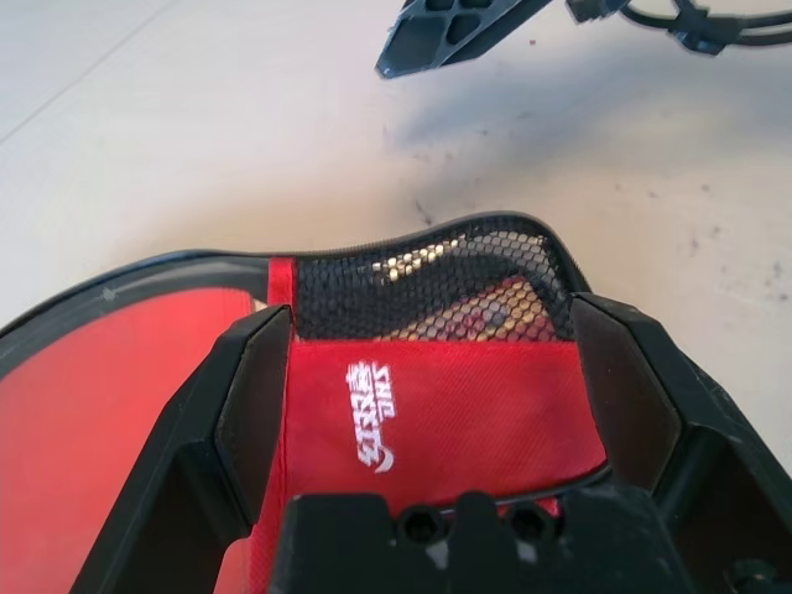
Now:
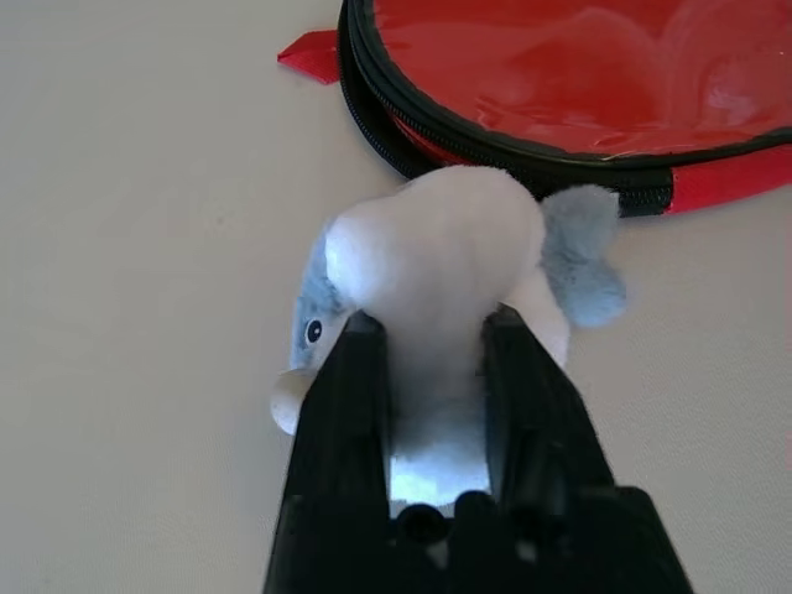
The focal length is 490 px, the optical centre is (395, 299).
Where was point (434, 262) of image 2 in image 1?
out of view
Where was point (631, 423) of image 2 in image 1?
out of view
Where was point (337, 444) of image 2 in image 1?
on the gripper
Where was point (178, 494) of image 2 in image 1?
out of view
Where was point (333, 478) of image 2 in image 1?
on the gripper
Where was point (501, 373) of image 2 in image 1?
on the gripper
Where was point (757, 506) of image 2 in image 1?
out of view
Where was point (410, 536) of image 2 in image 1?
on the gripper
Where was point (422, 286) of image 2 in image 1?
out of view
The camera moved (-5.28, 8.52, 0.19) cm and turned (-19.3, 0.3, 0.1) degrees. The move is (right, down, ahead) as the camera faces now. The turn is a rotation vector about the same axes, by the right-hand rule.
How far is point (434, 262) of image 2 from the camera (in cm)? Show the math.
In image 1: out of view, so can't triangulate
Estimated depth ≈ 10.8 cm
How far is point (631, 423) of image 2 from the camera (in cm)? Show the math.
In image 1: out of view, so can't triangulate
Estimated depth ≈ 13.2 cm
